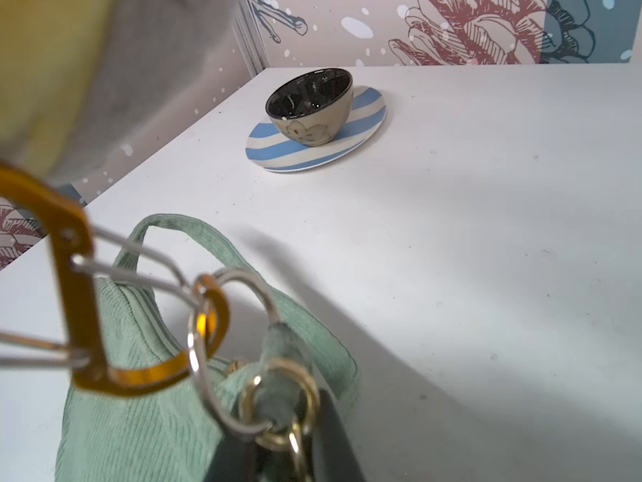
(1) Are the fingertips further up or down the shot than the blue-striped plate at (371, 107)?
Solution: down
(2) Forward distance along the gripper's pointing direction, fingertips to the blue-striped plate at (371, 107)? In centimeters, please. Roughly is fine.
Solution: 43
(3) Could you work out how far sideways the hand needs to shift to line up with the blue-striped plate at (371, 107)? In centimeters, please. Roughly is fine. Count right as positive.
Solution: 12
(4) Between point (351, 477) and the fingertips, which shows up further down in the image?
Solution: point (351, 477)
